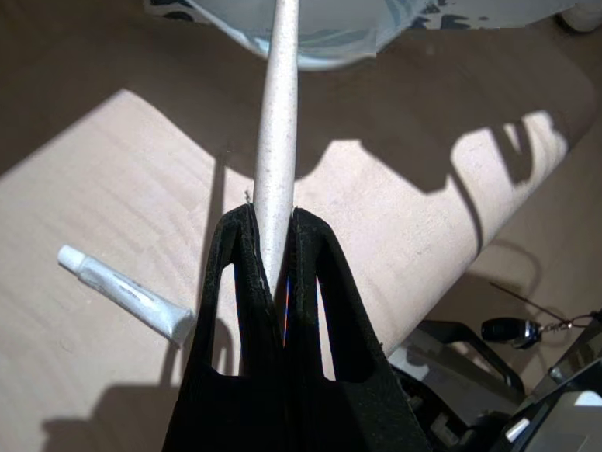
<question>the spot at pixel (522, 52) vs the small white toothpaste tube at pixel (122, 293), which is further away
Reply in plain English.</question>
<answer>the spot at pixel (522, 52)</answer>
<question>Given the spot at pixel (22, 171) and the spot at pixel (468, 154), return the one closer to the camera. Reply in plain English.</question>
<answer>Closer: the spot at pixel (22, 171)</answer>
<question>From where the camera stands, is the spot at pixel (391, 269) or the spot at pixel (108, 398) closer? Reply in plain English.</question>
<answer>That's the spot at pixel (108, 398).</answer>
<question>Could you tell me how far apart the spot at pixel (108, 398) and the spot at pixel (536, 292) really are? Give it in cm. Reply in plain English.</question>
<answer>Estimated: 113.4 centimetres.</answer>
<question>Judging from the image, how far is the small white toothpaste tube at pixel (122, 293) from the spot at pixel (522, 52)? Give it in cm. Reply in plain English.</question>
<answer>Approximately 29.4 centimetres.</answer>
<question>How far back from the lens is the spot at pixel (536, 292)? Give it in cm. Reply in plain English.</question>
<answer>118.3 centimetres, roughly.</answer>
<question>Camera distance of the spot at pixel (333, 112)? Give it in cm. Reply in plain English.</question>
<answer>About 30.5 centimetres from the camera.</answer>
